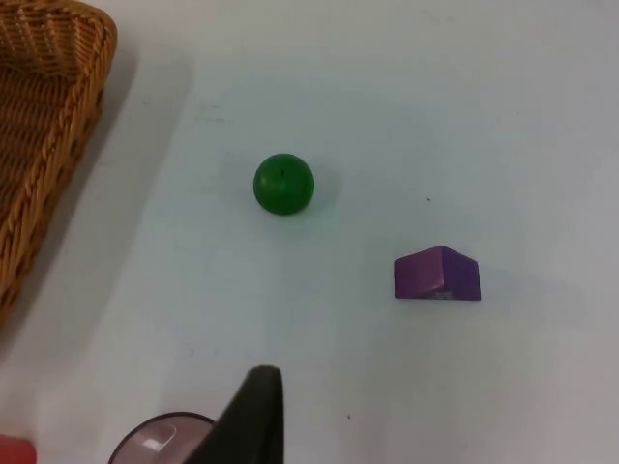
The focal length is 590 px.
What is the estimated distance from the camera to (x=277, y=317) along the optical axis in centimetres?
41.1

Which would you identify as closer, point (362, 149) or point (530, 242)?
point (530, 242)

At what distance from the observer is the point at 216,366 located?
0.40m

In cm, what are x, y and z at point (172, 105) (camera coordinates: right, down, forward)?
(-11.2, -11.8, 48.8)

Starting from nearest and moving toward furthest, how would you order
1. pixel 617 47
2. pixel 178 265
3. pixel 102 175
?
pixel 178 265 < pixel 102 175 < pixel 617 47

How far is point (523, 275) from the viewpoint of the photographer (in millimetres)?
420

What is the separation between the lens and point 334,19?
52.2cm

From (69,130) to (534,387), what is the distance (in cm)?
35.7

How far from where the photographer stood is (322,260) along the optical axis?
42.8cm

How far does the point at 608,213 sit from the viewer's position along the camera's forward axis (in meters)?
0.44

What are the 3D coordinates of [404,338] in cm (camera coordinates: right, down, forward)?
(6.6, 6.2, 40.3)

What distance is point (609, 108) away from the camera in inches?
18.78

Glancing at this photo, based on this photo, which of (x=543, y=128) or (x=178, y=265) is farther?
(x=543, y=128)

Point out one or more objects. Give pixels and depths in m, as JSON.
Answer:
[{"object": "green ball", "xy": [282, 183], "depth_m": 0.414}, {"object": "translucent cup", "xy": [160, 439], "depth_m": 0.297}, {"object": "basket", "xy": [44, 87], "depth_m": 0.483}, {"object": "purple triangular block", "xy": [435, 273], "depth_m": 0.389}]

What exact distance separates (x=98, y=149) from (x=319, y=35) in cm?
21.1

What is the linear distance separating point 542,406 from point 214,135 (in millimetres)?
311

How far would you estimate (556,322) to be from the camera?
40.6cm

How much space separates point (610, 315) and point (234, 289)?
26.0 centimetres
